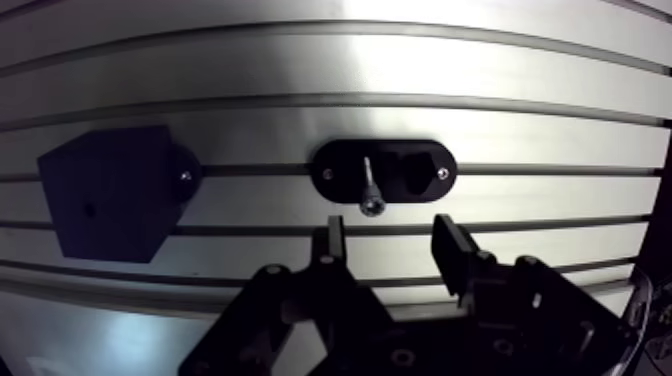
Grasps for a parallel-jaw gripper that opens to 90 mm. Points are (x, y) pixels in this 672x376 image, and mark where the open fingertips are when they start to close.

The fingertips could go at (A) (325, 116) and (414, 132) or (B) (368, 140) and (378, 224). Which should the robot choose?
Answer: B

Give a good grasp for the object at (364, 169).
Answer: [[403, 223], [425, 111]]

